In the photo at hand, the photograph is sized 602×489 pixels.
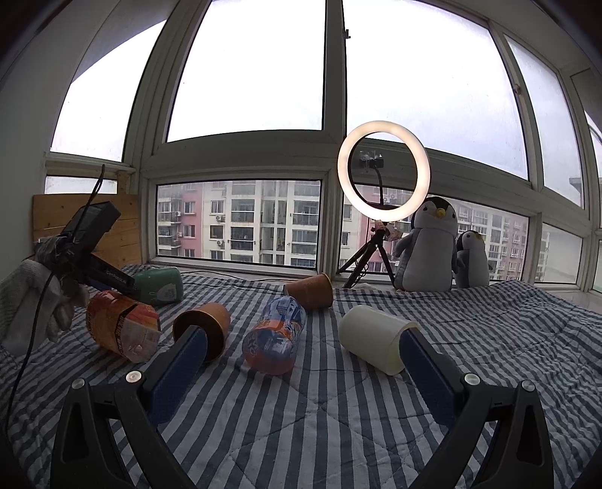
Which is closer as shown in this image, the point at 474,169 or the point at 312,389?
the point at 312,389

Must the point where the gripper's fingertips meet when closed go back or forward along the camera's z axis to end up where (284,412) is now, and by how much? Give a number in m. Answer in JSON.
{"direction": "forward", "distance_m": 0.068}

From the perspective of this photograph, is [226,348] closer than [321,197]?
Yes

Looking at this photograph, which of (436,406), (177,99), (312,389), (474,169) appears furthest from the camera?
(177,99)

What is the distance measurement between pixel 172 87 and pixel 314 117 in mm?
610

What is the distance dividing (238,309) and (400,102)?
82.1cm

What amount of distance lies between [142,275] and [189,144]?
1.697 ft

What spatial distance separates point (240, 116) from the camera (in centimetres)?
66.4

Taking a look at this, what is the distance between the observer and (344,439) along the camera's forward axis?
0.16 metres

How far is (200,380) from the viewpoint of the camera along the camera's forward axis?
0.748 feet

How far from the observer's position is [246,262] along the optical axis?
0.81 m

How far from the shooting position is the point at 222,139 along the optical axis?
657 mm

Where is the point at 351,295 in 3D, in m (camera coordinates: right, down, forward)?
(0.121, 0.087, 0.558)

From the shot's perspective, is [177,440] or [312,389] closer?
[177,440]

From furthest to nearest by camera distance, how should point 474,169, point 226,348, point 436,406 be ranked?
point 474,169 → point 226,348 → point 436,406

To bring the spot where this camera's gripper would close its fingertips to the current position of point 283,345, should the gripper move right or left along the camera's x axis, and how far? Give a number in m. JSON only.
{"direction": "left", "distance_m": 0.023}

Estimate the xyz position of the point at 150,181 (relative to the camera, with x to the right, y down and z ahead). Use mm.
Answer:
(-592, -307, 729)

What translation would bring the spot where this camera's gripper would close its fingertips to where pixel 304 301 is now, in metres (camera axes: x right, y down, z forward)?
(0.004, 0.044, 0.318)

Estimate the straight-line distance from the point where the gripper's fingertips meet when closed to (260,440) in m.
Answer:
0.13

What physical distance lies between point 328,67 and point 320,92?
109 mm

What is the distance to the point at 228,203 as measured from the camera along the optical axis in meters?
0.77

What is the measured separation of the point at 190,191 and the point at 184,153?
15.0cm

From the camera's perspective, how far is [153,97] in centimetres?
62.5

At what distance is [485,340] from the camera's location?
31.2 centimetres

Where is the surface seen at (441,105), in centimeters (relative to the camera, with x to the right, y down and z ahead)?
(51.7, -57.5, 60.4)

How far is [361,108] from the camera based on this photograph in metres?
0.64

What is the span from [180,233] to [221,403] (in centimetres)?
76.3
